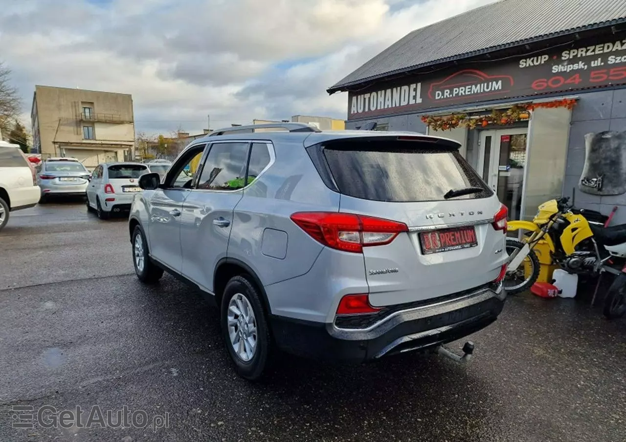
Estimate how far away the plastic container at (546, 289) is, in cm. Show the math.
Edge pixels: (531, 286), (559, 293)
Actual span: about 35.5 cm
Span in pixels = sqrt((559 - 531)^2 + (293 - 286)^2) = 29 px
Focal length: about 410 px
Distance = focal length * actual span / span in pixels = 410 * 35.5 / 29 = 501.9 cm
